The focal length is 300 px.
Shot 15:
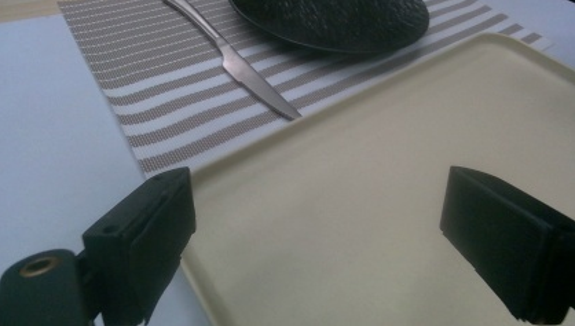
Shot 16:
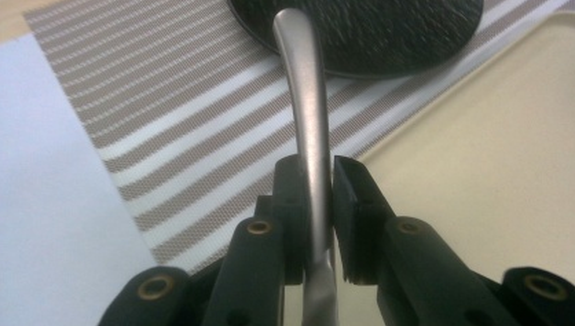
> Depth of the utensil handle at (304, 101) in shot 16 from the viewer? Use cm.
9.7 cm
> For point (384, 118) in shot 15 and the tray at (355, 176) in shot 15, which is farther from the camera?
point (384, 118) in shot 15
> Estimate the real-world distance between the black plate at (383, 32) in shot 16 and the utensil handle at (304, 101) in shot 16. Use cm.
17.3 cm
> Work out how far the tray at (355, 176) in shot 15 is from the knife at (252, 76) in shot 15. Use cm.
12.0 cm
